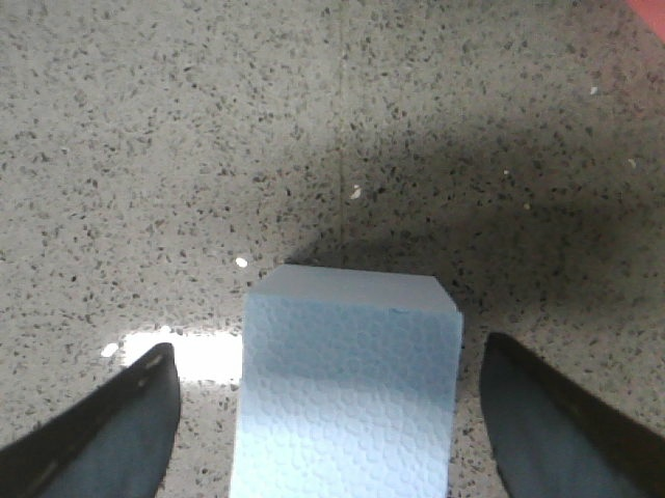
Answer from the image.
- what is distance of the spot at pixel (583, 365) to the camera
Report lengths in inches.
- about 7.6 inches
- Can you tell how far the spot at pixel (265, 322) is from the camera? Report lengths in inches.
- about 5.6 inches
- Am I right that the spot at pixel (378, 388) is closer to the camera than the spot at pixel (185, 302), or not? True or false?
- true
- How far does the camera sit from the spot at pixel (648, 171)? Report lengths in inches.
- about 7.3 inches
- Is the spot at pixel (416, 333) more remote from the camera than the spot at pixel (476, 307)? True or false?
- false
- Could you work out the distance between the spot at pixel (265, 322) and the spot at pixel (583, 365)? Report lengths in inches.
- about 5.0 inches
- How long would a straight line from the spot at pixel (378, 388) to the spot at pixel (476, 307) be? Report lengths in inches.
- about 2.8 inches
